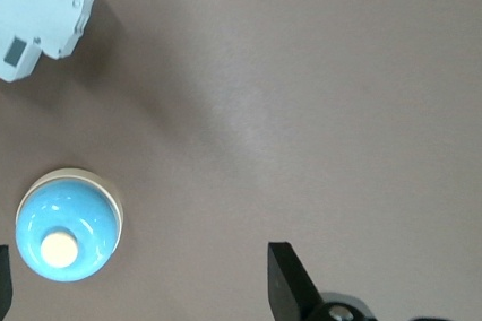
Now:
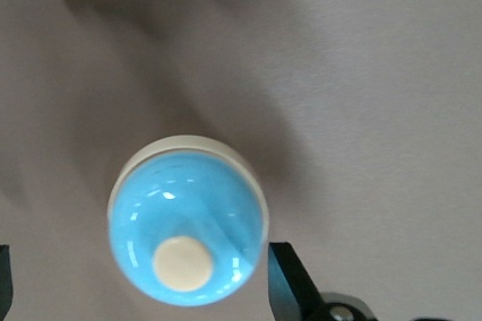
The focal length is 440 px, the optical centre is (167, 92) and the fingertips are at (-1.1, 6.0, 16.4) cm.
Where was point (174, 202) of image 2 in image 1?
[56, 212]
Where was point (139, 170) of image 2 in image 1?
[35, 193]
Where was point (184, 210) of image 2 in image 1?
[62, 217]
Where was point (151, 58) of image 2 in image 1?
[40, 120]
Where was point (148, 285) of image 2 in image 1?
[37, 266]
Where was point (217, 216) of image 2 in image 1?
[86, 219]
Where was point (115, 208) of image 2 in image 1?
[19, 219]
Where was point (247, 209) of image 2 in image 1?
[104, 214]
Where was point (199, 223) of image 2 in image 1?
[72, 224]
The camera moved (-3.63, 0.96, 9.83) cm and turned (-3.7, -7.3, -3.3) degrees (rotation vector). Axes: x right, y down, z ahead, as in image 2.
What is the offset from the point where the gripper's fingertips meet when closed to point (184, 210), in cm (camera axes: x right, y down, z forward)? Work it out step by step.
Same point in image 1: (62, 217)
Lens distortion: small
With the camera's turn undone = (62, 217) rotated by (3.7, 7.3, 3.3) degrees = (115, 180)
Parallax in x = 115 − 184 = -69 px
Pixels from centre = 115 − 167 = -52 px
Depth = (focal length × move right − pixels from centre × move ahead) ÷ parallax = (440 × (-3.63) − (-52) × 9.83) ÷ (-69) = (-1597.2 − (-511.16)) ÷ (-69) = -1086.04 ÷ (-69) = 15.7 cm
Right of the camera = (x − centre x) × depth ÷ focal length = (184 − 167) × 15.7 ÷ 440 = 0.6 cm
Down from the camera = (y − centre y) × depth ÷ focal length = (210 − 92) × 15.7 ÷ 440 = 4.2 cm
Offset = (right, down, depth) − fingertips = (0.6, 4.2, 15.7) − (-1.1, 6.0, 16.4) = (1.7, -1.8, -0.7) cm
Between the fingers? maybe
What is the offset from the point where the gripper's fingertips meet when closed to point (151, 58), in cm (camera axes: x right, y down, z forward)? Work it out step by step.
Same point in image 1: (40, 120)
Lens distortion: small
With the camera's turn undone = (40, 120) rotated by (3.7, 7.3, 3.3) degrees = (98, 86)
Parallax in x = 98 − 151 = -53 px
Pixels from centre = 98 − 167 = -69 px
Depth = (focal length × move right − pixels from centre × move ahead) ÷ parallax = (440 × (-3.63) − (-69) × 9.83) ÷ (-53) = (-1597.2 − (-678.27)) ÷ (-53) = -918.93 ÷ (-53) = 17.3 cm
Right of the camera = (x − centre x) × depth ÷ focal length = (151 − 167) × 17.3 ÷ 440 = -0.6 cm
Down from the camera = (y − centre y) × depth ÷ focal length = (58 − 92) × 17.3 ÷ 440 = -1.3 cm
Offset = (right, down, depth) − fingertips = (-0.6, -1.3, 17.3) − (-1.1, 6.0, 16.4) = (0.5, -7.3, 0.9) cm
Between the fingers? no
